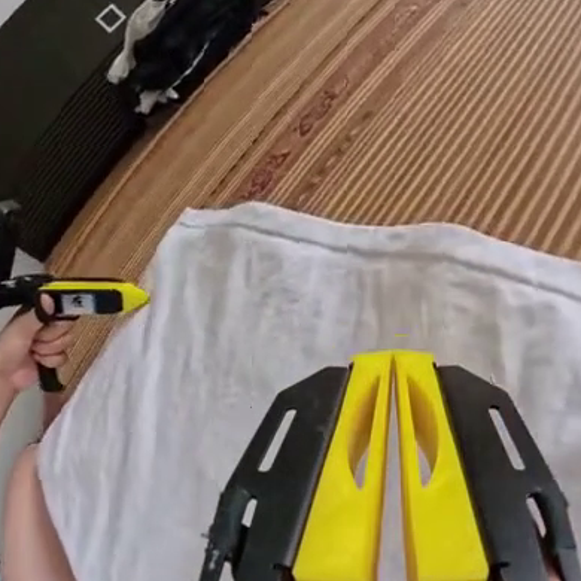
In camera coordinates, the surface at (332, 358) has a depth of 0.254 metres.
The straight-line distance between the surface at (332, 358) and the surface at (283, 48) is 0.633 metres.
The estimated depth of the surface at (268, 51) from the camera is 0.732 metres.
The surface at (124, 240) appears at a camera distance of 0.672 metres.
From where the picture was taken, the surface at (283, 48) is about 0.681 metres away.
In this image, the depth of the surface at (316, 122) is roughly 0.439 metres.
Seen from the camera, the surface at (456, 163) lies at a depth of 0.271 metres.
